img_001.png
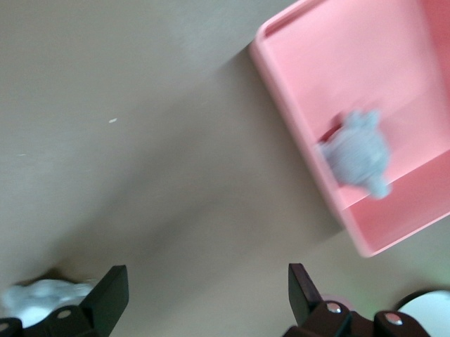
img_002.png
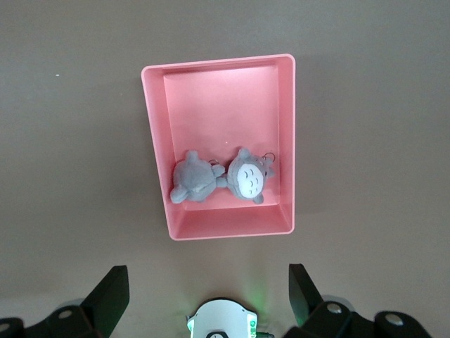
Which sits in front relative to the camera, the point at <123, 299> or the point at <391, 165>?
The point at <123, 299>.
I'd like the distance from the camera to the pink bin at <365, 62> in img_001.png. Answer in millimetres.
371 mm.
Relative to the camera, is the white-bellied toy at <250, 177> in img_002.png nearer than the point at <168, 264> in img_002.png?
Yes.
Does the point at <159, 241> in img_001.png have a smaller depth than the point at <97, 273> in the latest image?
Yes.
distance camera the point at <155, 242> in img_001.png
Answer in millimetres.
428 mm.
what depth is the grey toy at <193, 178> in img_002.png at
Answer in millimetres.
521 mm.
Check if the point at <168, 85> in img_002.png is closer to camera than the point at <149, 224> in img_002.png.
Yes.
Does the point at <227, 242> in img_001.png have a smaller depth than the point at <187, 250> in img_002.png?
Yes.
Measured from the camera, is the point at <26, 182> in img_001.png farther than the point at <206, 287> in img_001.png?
No.
